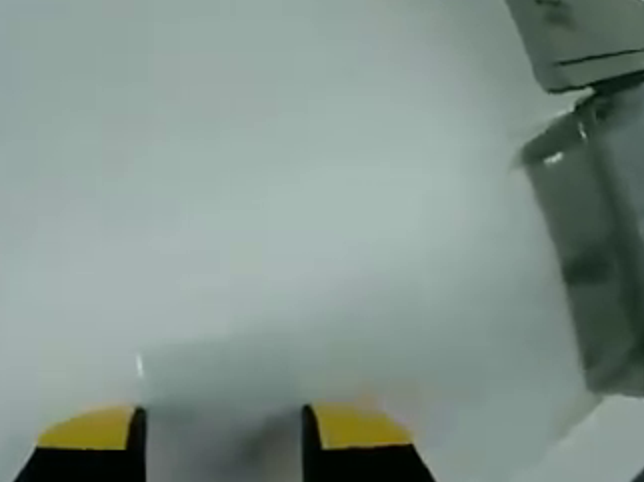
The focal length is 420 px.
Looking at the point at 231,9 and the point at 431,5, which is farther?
the point at 431,5

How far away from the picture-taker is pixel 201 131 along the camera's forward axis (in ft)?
0.46

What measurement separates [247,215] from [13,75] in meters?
0.11

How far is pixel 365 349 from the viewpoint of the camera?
0.461 feet

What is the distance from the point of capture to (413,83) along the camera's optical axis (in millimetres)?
164

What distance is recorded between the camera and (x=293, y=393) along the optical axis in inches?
5.23

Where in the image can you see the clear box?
(639, 255)

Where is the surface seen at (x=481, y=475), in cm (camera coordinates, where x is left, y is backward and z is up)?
(-6.9, -14.3, -9.1)

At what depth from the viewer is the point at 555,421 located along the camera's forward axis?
6.10 inches

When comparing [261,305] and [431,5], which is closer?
[261,305]

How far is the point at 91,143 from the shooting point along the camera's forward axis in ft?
0.43

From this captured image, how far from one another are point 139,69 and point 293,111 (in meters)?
0.06

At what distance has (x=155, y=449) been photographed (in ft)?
0.39

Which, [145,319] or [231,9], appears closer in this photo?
[145,319]

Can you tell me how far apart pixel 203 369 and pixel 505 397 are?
11.6cm

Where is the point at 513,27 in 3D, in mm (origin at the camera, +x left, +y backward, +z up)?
(-108, -188, 107)

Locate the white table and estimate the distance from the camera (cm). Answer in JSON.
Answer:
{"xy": [119, 105], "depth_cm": 13.6}

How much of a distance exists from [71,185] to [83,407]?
0.253ft

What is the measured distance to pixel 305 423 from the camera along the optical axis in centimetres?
10.6
